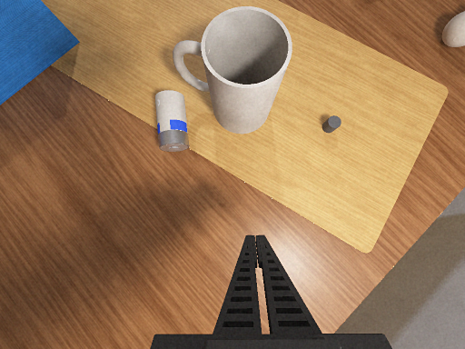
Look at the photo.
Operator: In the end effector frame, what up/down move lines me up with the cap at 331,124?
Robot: 3.8 centimetres up
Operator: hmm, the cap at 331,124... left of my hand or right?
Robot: right
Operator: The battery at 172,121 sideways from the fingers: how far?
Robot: 8.1 centimetres to the left
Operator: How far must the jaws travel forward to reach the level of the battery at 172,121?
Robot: roughly 12.3 centimetres
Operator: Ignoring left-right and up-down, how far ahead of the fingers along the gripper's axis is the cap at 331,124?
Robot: roughly 14.0 centimetres
